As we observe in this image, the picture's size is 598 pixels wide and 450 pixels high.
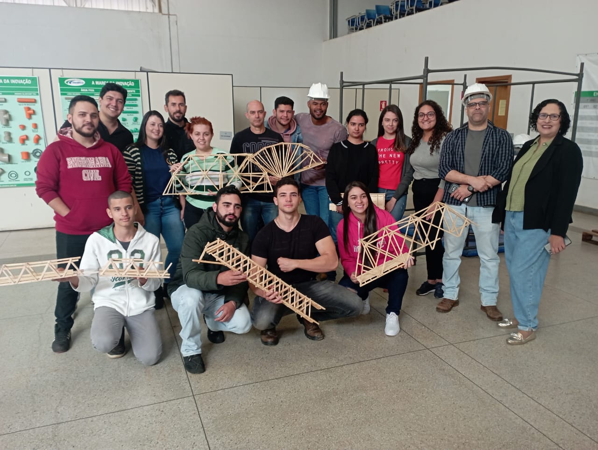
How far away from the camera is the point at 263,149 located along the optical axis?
3.20 metres

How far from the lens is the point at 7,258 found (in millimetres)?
4930

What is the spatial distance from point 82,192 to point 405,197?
258 centimetres

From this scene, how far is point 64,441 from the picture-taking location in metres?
2.02

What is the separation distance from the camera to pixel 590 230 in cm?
582

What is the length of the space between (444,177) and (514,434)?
183cm

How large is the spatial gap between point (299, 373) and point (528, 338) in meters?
1.62

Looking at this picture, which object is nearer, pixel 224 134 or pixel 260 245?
pixel 260 245

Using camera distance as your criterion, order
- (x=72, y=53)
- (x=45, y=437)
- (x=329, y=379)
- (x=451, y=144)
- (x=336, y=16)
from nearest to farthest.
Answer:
(x=45, y=437) → (x=329, y=379) → (x=451, y=144) → (x=72, y=53) → (x=336, y=16)

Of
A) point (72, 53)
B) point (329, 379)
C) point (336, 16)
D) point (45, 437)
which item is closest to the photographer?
point (45, 437)

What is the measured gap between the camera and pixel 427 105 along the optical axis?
3.46 m

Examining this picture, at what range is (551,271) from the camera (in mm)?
4406

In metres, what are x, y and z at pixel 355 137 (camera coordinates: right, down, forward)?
(0.48, -0.74, 3.62)

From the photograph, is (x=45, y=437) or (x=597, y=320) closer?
(x=45, y=437)

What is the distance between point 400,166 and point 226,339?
202 centimetres

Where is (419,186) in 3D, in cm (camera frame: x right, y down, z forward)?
(102, -33, 361)

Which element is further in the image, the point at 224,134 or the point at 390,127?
the point at 224,134

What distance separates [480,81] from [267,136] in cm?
601

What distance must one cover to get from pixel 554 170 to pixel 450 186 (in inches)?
29.4

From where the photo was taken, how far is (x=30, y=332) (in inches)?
123

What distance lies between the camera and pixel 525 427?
2.12m

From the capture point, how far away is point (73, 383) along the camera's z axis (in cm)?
249

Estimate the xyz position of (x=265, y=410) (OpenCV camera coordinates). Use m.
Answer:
(-0.18, 0.98, 2.25)
